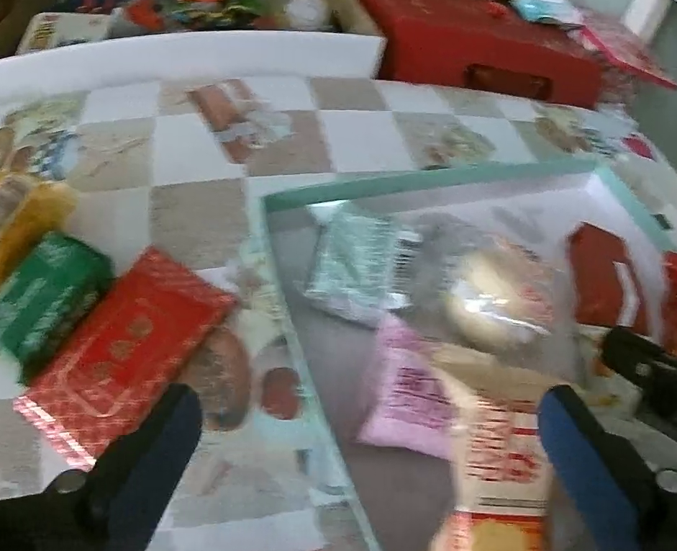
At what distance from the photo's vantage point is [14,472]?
14.9 cm

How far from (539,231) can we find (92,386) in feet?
0.966

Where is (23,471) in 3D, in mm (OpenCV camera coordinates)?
(-146, 89, 150)

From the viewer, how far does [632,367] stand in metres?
0.153

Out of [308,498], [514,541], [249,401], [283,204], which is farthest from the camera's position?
[283,204]

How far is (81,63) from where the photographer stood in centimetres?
30.1

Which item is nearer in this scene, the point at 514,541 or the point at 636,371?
the point at 514,541

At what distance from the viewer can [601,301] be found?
9.31 inches

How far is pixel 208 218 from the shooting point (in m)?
0.256

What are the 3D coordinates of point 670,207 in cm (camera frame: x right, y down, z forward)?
(30.5, -6.2, 32.1)

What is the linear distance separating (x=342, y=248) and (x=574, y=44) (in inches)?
22.32

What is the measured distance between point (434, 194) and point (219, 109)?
0.555ft

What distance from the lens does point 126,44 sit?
30.6 cm

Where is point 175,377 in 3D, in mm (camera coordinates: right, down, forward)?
(-77, 48, 196)

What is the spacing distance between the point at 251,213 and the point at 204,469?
151 millimetres

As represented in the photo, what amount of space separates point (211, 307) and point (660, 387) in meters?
0.201

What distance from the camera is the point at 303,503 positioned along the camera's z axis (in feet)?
0.564

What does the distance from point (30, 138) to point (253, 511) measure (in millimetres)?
289

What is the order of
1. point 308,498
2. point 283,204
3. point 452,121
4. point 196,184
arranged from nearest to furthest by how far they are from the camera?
point 308,498 < point 283,204 < point 196,184 < point 452,121

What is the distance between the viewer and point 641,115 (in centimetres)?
91.4

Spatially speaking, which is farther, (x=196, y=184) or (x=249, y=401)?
(x=196, y=184)

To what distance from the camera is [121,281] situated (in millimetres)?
211
